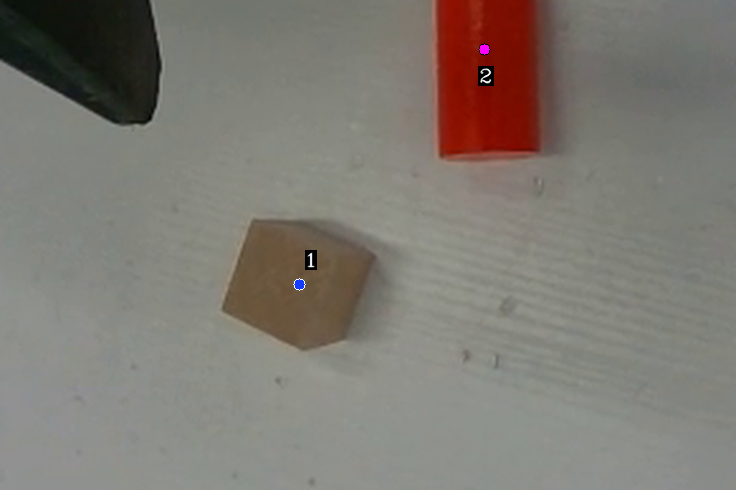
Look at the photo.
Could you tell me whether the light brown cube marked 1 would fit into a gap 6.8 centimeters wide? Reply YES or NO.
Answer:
YES
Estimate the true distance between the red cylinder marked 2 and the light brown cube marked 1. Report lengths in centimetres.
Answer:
about 7.0 centimeters
